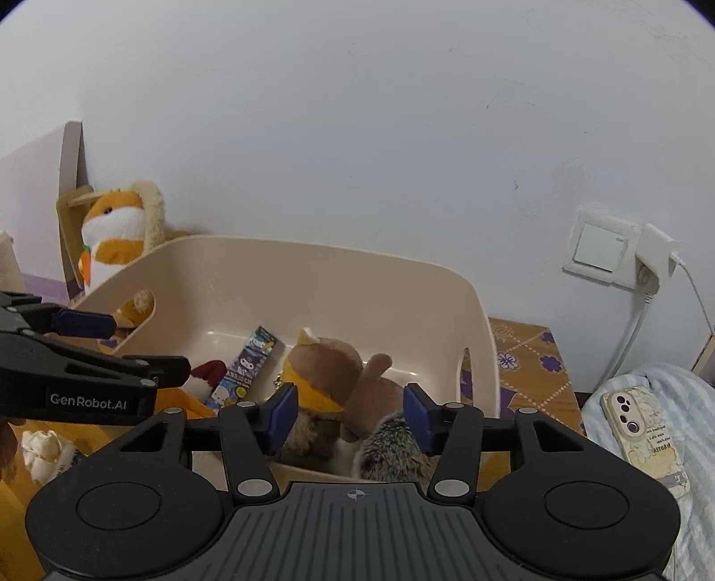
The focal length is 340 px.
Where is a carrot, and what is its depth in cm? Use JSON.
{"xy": [86, 267], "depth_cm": 29.6}
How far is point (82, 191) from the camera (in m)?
0.414
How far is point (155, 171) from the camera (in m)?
0.412
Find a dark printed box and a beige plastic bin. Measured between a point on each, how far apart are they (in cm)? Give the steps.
Dark printed box: at (246, 371), depth ~ 28.7 cm
Beige plastic bin: at (313, 250), depth ~ 29.5 cm
Difference in the image plane ~ 12.3 cm
Depth difference = 29.5 - 28.7 = 0.8 cm
Total distance = sqrt(difference in the image plane**2 + depth difference**2) = sqrt(12.3**2 + 0.8**2) = 12.3 cm
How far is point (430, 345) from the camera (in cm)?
30.3
